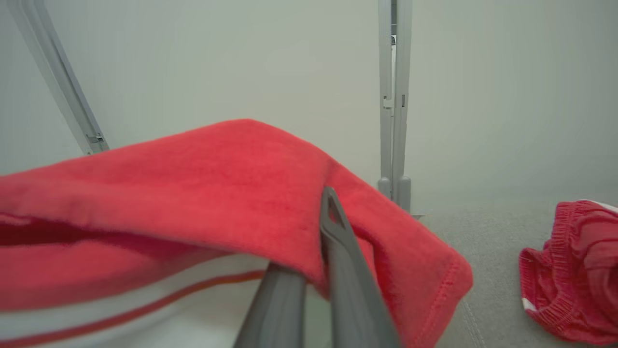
### Tell me the distance from the viewpoint to the spot at [97, 147]. A rough figure will do.
795 millimetres

### Estimate how far from the lens the wall at [217, 58] is. A rough figure will do.
682 millimetres

### how far is it the spot at [365, 104] to the wall at [217, 58]
A rough figure will do.
454 millimetres

### Please determine how far apart the spot at [408, 61] and the spot at [540, 327] are. A rough figure will do.
624 millimetres

### quick q: the spot at [408, 61] farther from cam than the spot at [369, 165]?
no

### The spot at [540, 327]: less than 500 millimetres from camera?
yes

### How far is the spot at [442, 161] from where the picture was taken? A rough figure will do.
747 millimetres

